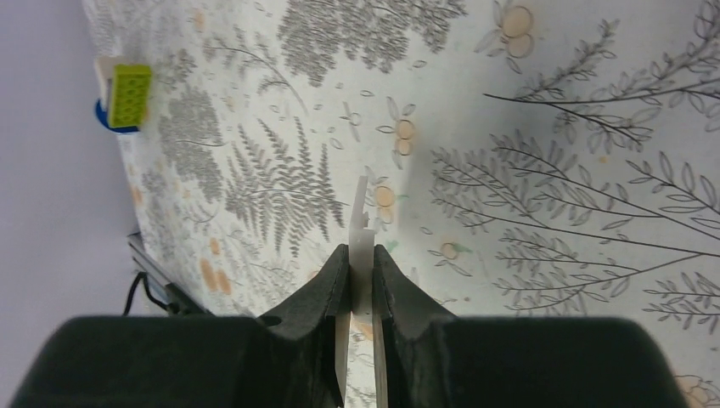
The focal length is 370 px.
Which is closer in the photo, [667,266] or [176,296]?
[667,266]

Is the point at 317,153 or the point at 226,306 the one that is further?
the point at 226,306

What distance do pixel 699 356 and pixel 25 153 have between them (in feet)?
2.479

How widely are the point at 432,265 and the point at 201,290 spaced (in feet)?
1.161

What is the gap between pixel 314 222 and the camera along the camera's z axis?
9.25 inches

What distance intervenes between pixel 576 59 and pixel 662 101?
0.027m

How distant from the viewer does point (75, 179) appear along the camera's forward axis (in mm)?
594

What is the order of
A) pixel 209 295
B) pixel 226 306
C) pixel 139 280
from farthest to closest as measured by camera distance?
1. pixel 139 280
2. pixel 209 295
3. pixel 226 306

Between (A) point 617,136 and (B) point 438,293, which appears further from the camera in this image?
(B) point 438,293

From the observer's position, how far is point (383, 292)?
9.6 centimetres

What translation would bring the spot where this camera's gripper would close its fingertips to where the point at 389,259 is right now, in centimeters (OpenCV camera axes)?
(0.9, -0.1, -2.7)

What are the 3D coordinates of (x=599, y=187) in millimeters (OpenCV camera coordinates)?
(76, -7, 118)

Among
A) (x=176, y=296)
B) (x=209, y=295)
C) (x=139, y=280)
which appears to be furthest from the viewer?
(x=139, y=280)

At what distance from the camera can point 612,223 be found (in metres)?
0.118

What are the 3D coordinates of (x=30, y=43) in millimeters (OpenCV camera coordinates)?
(-476, -235, 522)

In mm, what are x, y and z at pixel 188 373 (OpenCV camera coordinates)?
(-15, 14, 30)

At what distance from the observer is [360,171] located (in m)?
0.193

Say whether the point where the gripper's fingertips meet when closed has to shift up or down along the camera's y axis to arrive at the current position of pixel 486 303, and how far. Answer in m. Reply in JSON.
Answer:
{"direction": "down", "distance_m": 0.023}

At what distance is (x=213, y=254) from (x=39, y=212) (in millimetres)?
405

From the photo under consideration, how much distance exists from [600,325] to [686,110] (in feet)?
0.329

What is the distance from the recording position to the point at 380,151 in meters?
0.180

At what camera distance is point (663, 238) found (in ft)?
0.359

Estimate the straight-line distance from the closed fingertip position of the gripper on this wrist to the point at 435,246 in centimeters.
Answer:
4.1

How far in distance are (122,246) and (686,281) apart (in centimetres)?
77.7

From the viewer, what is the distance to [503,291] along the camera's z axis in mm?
153

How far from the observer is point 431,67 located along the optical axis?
149 mm

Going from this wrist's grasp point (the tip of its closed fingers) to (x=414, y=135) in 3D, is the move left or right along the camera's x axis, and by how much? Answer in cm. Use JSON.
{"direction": "right", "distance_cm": 2.4}
